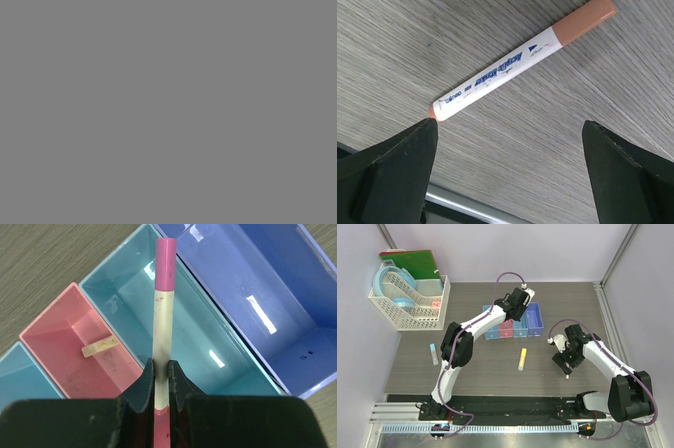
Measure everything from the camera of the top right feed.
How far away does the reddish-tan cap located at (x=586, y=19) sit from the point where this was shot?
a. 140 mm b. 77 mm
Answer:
a. 140 mm
